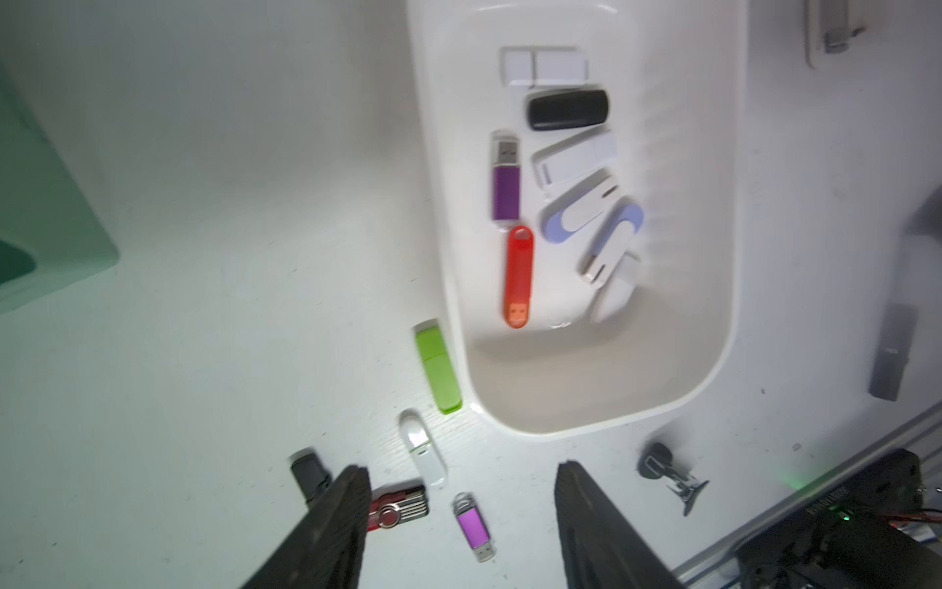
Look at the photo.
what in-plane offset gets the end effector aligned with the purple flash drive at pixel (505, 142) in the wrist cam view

Right: 2.4 centimeters, then up: 7.3 centimeters

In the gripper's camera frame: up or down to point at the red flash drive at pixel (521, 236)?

Up

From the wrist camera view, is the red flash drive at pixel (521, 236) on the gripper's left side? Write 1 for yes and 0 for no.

0

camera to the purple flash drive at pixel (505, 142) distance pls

About 20.6 centimeters

